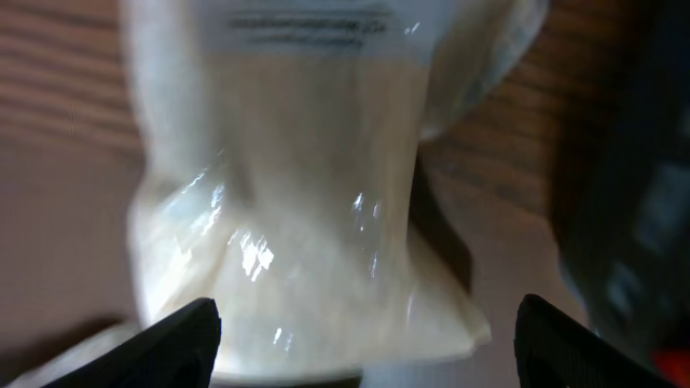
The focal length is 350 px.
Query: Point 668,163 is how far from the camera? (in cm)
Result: Approximately 11.0 centimeters.
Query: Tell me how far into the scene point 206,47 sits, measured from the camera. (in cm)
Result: Depth: 10.4 centimeters.
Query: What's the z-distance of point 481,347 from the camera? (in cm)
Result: 18.6 centimeters, roughly.
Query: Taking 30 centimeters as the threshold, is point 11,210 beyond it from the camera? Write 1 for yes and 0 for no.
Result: 0
